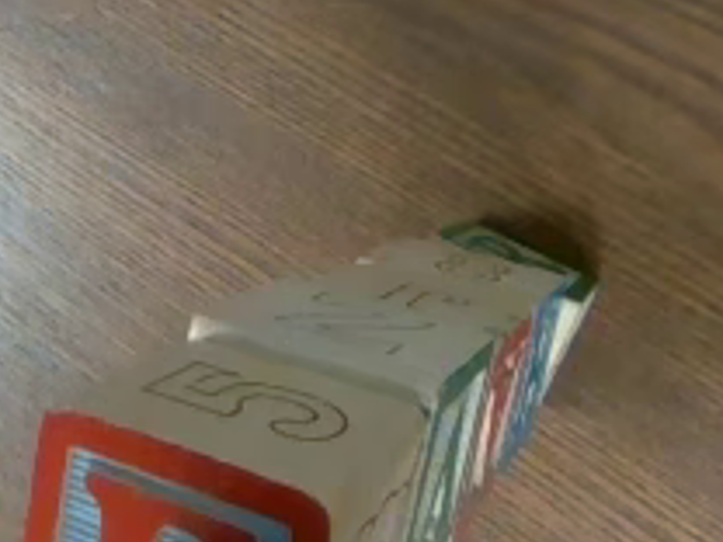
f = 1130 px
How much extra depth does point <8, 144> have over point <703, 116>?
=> From the camera, point <8, 144> is more distant than point <703, 116> by 0.048 metres.
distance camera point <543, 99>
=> The depth of point <543, 99> is 0.235 metres.
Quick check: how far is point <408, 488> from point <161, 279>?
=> The actual distance between point <408, 488> and point <161, 279> is close to 0.161 metres.
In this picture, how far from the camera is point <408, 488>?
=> The camera depth at point <408, 488> is 0.116 metres.
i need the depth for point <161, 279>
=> Point <161, 279> appears at a camera distance of 0.267 metres.
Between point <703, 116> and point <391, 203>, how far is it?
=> Point <391, 203> and point <703, 116> sit about 0.065 metres from each other.
